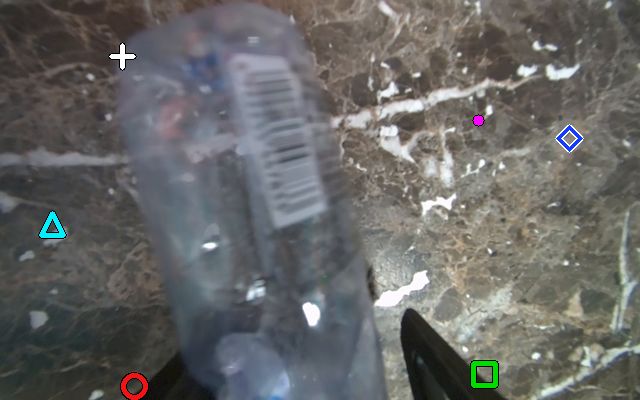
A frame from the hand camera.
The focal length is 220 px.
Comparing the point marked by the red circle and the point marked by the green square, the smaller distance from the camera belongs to the point marked by the red circle.
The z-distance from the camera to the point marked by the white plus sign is 8.4 centimetres.
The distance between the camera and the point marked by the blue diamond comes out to 12.2 centimetres.
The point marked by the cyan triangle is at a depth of 8.4 centimetres.
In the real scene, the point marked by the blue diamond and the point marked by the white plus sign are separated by 21.5 centimetres, point to point.
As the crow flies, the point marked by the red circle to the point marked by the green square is 17.3 centimetres.
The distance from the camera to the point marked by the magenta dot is 11.1 centimetres.
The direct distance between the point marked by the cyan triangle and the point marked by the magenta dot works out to 18.7 centimetres.
